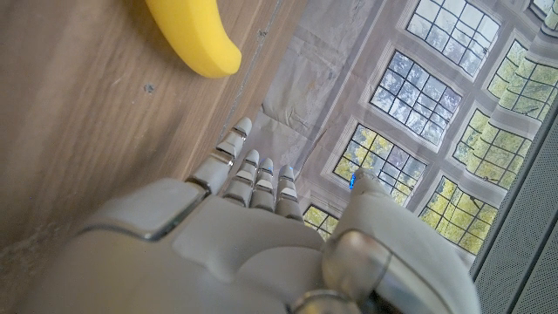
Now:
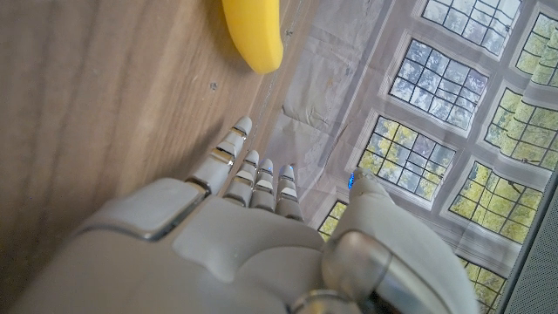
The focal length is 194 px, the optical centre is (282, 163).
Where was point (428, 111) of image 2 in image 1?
[405, 123]
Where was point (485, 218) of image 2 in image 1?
[447, 229]
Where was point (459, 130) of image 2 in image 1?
[430, 145]
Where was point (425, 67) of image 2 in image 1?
[405, 80]
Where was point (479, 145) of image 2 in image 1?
[448, 161]
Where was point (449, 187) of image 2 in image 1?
[418, 199]
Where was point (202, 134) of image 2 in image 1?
[139, 138]
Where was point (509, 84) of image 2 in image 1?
[479, 105]
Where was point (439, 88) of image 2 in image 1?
[417, 102]
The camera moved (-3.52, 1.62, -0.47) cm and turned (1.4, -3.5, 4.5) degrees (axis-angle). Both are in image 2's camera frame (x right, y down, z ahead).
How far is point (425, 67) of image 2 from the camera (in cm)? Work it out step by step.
In image 1: (405, 80)
Lens distortion: small, but non-square pixels can throw off triangulation
Depth ~ 58.2 cm
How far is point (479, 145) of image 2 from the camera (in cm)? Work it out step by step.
In image 1: (448, 161)
Lens distortion: small
With the camera's turn undone = (448, 161) rotated by (-1.4, 3.5, -4.5) degrees = (469, 152)
Shift in x = 469 - 479 = -10 px
Pixels from centre = 469 - 282 = 187 px
Depth = (focal length * move right - pixels from centre * move ahead) / shift = (194 * (-3.52) - 187 * (-0.47)) / (-10) = (-682.88 - (-87.89)) / (-10) = -594.99 / (-10) = 59.5 cm
